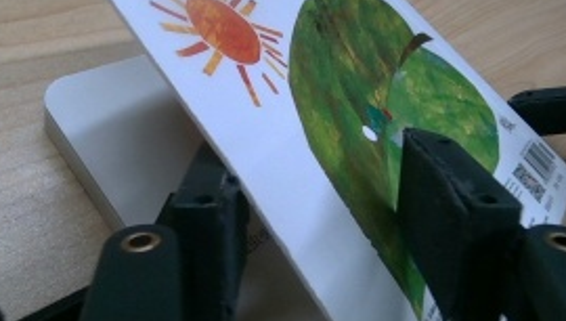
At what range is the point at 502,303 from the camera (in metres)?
0.077

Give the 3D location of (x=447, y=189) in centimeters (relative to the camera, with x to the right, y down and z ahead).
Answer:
(2.9, 0.5, 7.9)

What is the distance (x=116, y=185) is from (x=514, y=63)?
260 mm

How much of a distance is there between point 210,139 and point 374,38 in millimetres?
115

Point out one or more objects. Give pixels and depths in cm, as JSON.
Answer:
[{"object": "glossy book cover", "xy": [328, 87], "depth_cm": 12.7}]

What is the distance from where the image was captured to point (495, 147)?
180 mm

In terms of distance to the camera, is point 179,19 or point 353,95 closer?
point 179,19

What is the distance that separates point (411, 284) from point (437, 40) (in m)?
0.148

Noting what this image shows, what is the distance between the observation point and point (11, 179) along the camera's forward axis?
0.117 metres

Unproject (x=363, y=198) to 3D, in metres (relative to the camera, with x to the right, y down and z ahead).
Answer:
(0.018, 0.008, 0.101)

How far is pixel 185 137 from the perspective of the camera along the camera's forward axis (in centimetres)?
13.0

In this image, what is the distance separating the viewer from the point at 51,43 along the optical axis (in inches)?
5.63

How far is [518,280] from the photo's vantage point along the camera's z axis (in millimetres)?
71

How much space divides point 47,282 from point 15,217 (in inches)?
0.73

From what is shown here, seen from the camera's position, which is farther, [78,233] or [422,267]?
[78,233]

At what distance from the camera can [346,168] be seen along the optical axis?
0.340 ft

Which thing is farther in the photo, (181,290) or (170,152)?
(170,152)

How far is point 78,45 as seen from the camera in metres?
0.147
